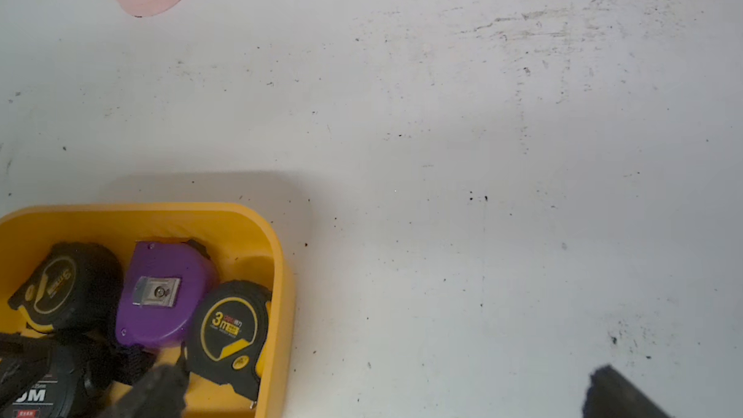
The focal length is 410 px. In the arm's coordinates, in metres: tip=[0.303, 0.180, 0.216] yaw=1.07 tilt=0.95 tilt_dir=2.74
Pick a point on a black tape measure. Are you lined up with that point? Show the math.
Black tape measure: at (230, 320)
Where the gripper would land if lowered vertically: (419, 388)
Error right in the picture ≈ -0.123 m
Error up in the picture ≈ 0.035 m
Picture right, in the arm's axes = (cos(yaw), sin(yaw)) = (cos(1.07), sin(1.07)) = (0.480, 0.877)
Picture up, in the arm's axes = (-sin(yaw), cos(yaw)) = (-0.877, 0.480)
Move = error right × picture right + error up × picture up = -0.123 × (0.480, 0.877) + 0.035 × (-0.877, 0.480) = (-0.090, -0.091) m
Goal = tip + move = (0.303, 0.180) + (-0.090, -0.091) = (0.213, 0.089) m
Distance to move = √((-0.090)² + (-0.091)²) = 0.128 m
Lined up (within 0.02 m)? 0.128 ≥ 0.02, so no
